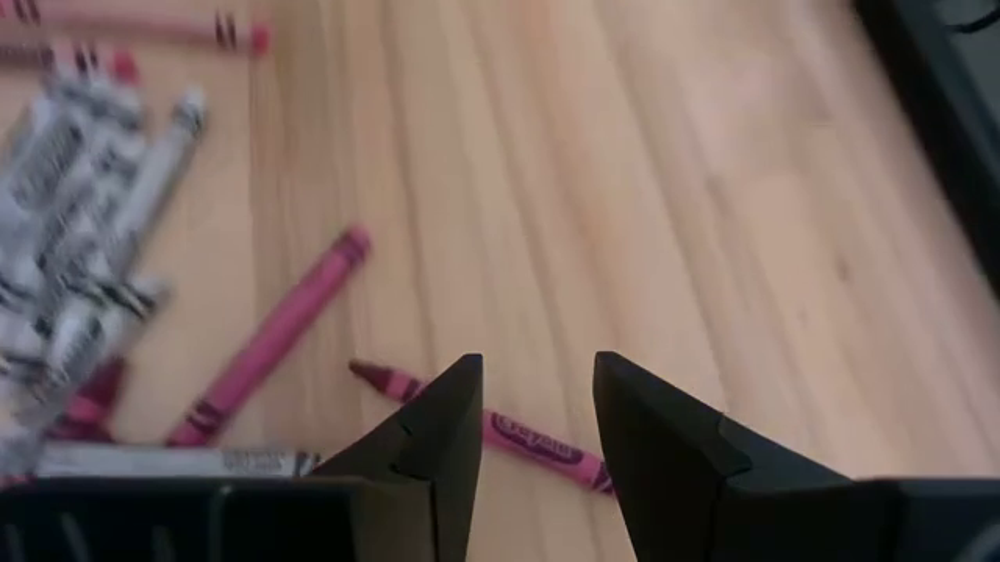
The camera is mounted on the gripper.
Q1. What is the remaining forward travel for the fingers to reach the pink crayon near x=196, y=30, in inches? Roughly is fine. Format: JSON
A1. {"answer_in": 4}

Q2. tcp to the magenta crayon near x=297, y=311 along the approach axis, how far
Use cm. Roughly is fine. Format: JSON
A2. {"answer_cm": 4}

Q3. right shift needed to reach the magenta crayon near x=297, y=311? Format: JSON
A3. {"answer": false}

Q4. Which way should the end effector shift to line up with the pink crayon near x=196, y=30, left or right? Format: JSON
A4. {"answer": "left"}

